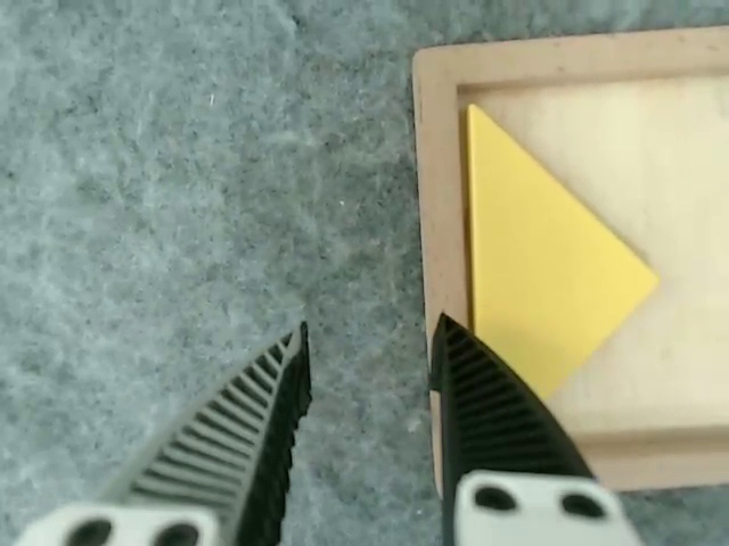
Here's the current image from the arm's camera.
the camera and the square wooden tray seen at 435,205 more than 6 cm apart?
yes
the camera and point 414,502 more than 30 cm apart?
no
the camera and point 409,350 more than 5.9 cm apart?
yes
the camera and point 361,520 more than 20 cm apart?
no
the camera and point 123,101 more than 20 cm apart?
no
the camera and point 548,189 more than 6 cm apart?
yes
